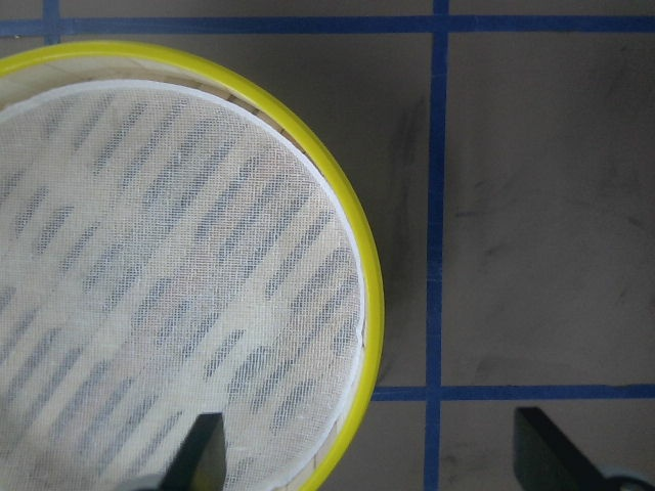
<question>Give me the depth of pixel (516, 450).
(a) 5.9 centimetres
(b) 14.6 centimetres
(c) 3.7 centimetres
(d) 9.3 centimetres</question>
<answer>b</answer>
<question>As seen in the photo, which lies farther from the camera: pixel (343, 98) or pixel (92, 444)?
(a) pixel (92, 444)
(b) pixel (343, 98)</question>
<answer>b</answer>
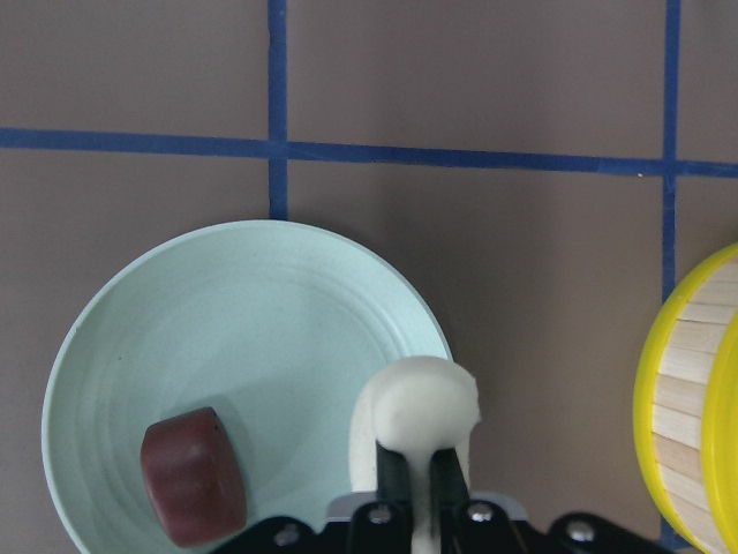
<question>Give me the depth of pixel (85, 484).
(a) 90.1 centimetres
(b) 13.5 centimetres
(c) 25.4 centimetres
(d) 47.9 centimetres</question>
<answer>c</answer>
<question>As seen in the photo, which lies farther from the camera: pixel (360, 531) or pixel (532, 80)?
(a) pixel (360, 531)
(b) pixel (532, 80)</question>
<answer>b</answer>
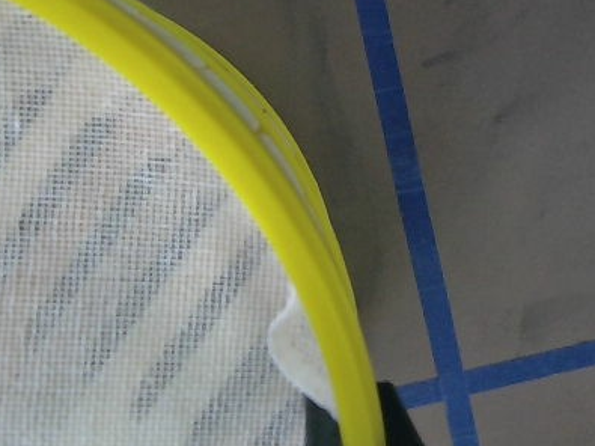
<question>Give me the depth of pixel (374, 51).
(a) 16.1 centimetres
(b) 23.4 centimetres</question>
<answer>b</answer>
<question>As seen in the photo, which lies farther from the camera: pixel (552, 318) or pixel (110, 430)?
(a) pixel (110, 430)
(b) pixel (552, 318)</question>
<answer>b</answer>
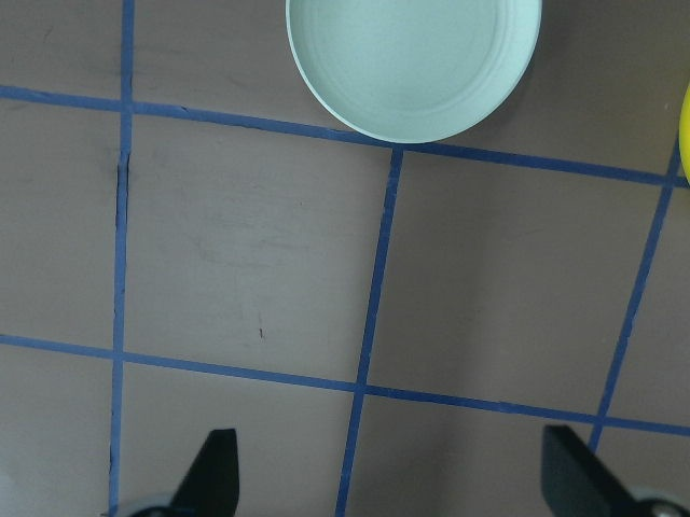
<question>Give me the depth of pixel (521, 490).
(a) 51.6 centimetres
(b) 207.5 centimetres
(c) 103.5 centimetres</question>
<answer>a</answer>
